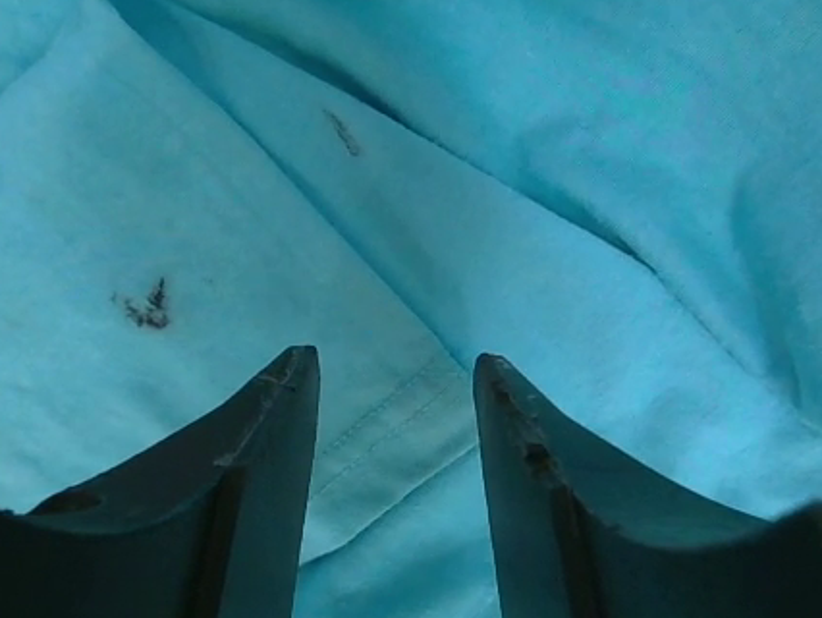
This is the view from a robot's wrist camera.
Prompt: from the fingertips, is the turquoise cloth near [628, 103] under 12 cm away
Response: Yes.

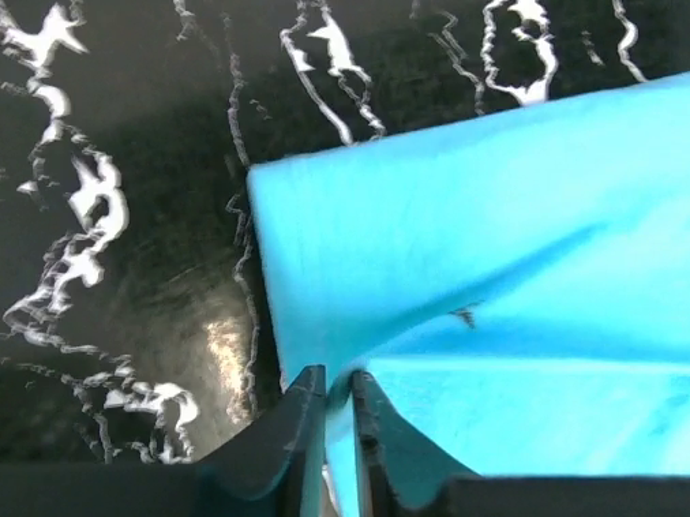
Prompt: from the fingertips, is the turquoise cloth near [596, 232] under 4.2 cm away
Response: No.

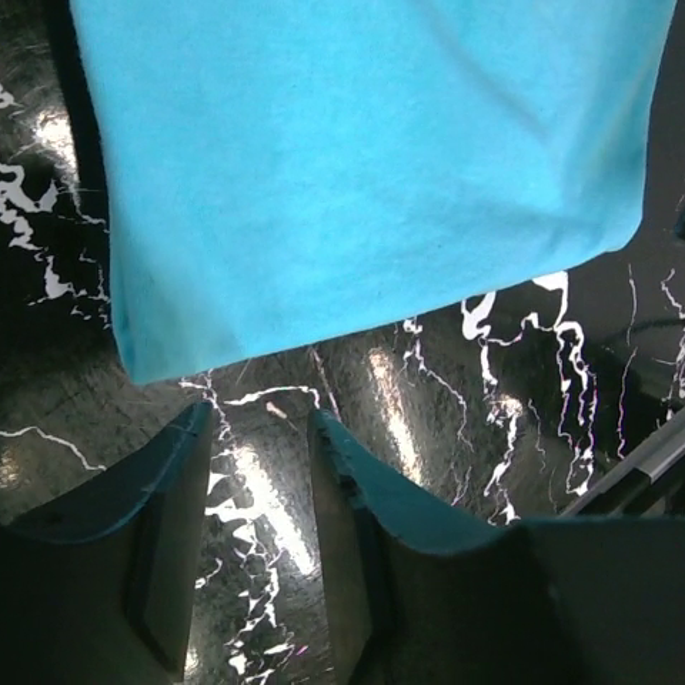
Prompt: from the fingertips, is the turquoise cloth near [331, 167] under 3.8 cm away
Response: No.

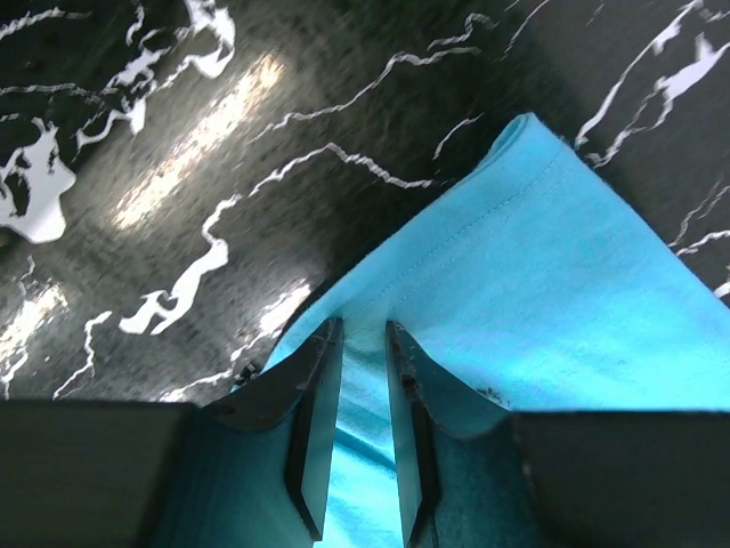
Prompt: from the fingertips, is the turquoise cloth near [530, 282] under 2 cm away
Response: No.

